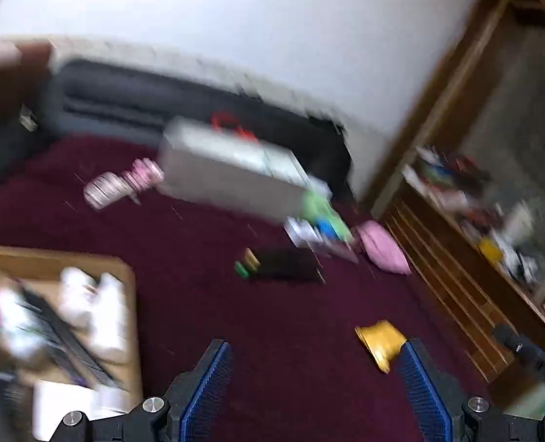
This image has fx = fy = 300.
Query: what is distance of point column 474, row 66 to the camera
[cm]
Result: It's about 115.4 centimetres away.
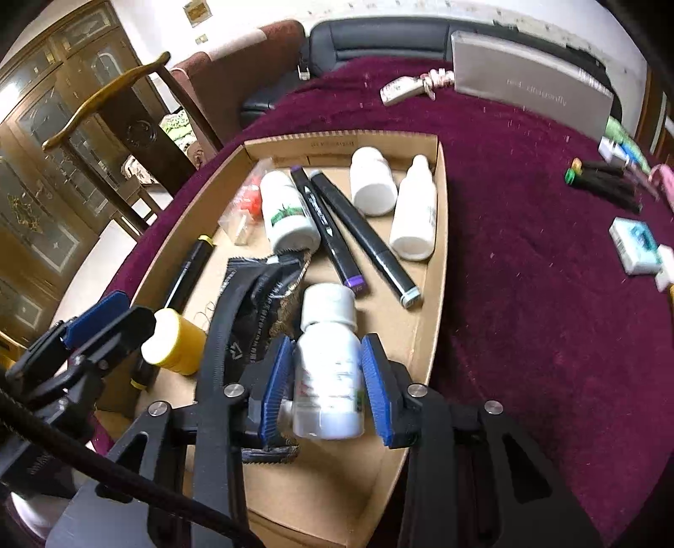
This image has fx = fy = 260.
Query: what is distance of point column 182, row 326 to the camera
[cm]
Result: It's about 14.3 centimetres away.
